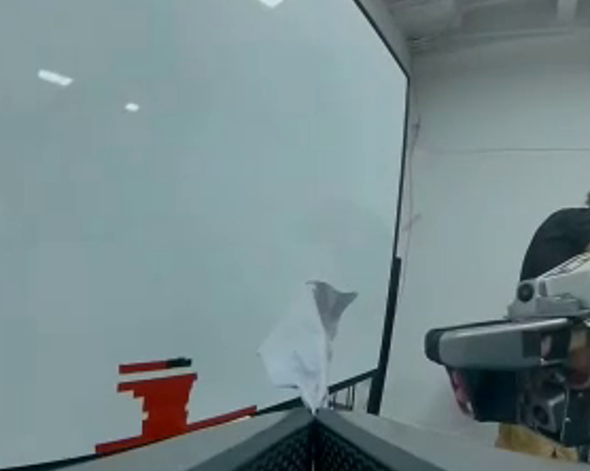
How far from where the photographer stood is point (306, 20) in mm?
534

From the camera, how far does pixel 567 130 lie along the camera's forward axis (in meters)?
1.748

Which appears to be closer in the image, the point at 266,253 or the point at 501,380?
the point at 501,380

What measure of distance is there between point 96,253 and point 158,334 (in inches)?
4.68

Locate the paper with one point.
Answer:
[304, 340]

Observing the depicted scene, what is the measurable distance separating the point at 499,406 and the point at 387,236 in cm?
65.4

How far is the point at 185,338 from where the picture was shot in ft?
1.249

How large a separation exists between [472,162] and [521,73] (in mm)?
825

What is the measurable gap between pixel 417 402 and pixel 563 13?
308.6 cm

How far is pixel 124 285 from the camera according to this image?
320 millimetres

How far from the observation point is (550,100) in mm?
1829

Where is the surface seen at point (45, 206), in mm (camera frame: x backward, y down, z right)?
(-257, -28, -232)

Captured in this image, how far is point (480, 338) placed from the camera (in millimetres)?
184

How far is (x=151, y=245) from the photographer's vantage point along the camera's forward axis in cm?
34.5

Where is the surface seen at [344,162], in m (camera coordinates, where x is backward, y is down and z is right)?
(-0.660, -0.155, 0.104)

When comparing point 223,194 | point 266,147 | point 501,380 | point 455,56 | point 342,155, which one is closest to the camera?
point 501,380

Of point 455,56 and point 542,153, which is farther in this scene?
point 455,56

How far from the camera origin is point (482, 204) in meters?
2.042
